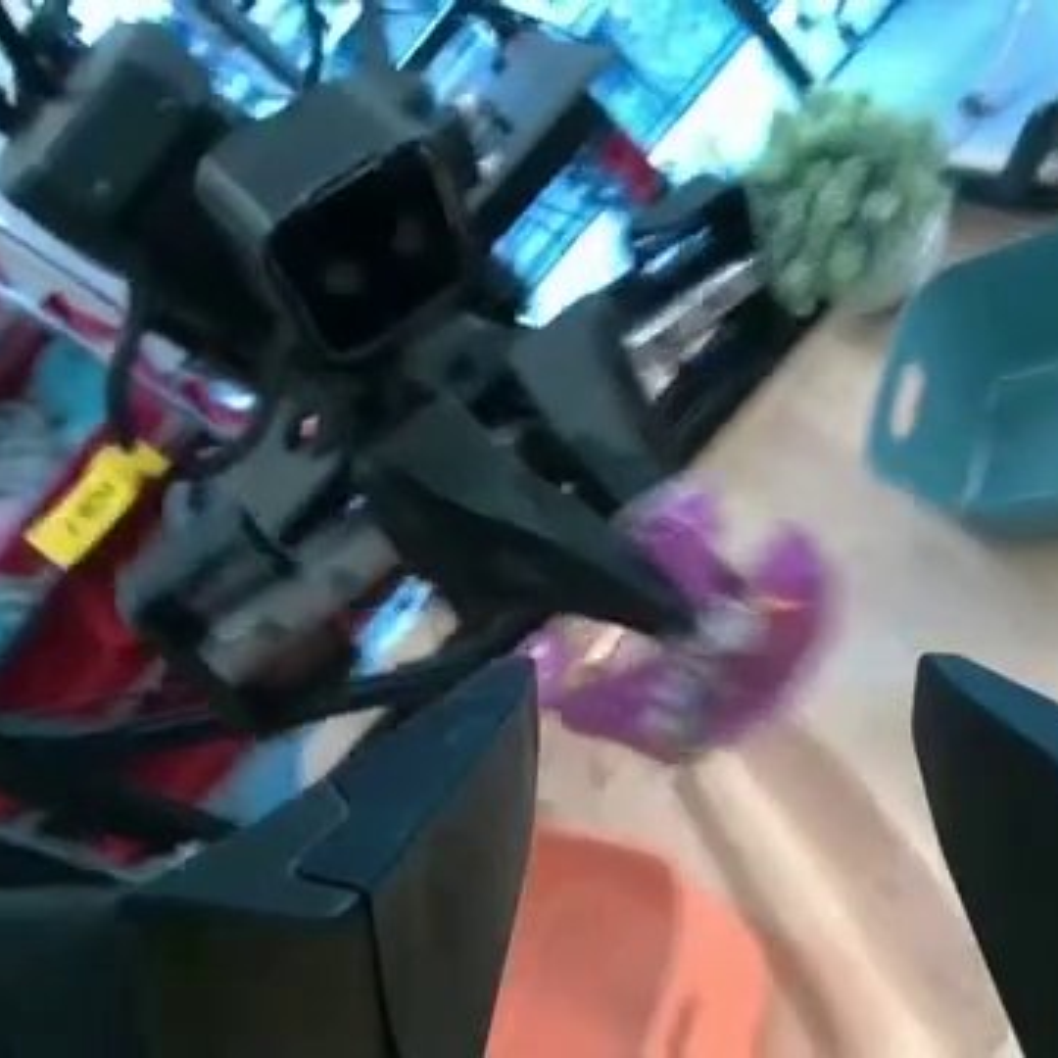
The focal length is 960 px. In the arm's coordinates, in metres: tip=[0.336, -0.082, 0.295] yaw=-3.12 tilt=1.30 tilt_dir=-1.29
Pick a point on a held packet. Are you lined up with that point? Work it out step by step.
Held packet: pixel (703, 636)
Spot straight below the gripper: right of the picture
Gap right in the picture: about -0.038 m
Gap up in the picture: about 0.058 m
Picture right, in the arm's axes = (cos(yaw), sin(yaw)) = (cos(-3.12), sin(-3.12)) = (-1.000, -0.022)
Picture up, in the arm's axes = (-sin(yaw), cos(yaw)) = (0.022, -1.000)
Move = gap right * picture right + gap up * picture up = -0.038 * (-1.000, -0.022) + 0.058 * (0.022, -1.000) = (0.039, -0.057) m
New position = tip + move = (0.336, -0.082) + (0.039, -0.057) = (0.375, -0.139) m
Length of the move = sqrt(0.039^2 + (-0.057)^2) = 0.069 m
Lined up (within 0.02 m)? 0.069 >= 0.02, so no
